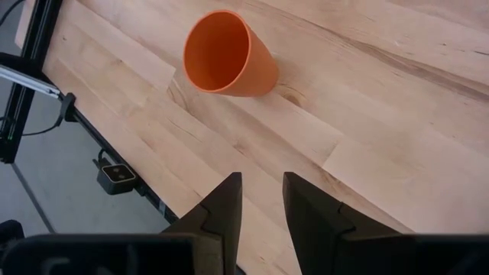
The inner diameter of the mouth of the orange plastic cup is 7.2 centimetres.
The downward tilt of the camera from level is 62°.
